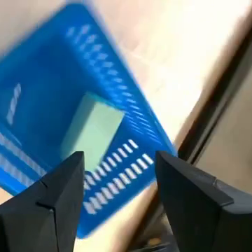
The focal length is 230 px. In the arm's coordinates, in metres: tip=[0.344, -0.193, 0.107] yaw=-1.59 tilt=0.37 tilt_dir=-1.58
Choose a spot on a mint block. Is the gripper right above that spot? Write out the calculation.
Mint block: at (99, 126)
Spot straight below the gripper: (70, 104)
Gap right in the picture ~ 0.019 m
Gap up in the picture ~ -0.015 m
Picture right, in the arm's axes = (cos(yaw), sin(yaw)) = (cos(-1.59), sin(-1.59)) = (-0.019, -1.000)
Picture up, in the arm's axes = (-sin(yaw), cos(yaw)) = (1.000, -0.019)
Move = gap right * picture right + gap up * picture up = 0.019 * (-0.019, -1.000) + (-0.015) * (1.000, -0.019) = (-0.015, -0.019) m
Target = tip + move = (0.344, -0.193) + (-0.015, -0.019) = (0.329, -0.212) m
Distance to move = sqrt((-0.015)**2 + (-0.019)**2) = 0.024 m
Lined up (within 0.02 m)? 0.024 >= 0.02, so no
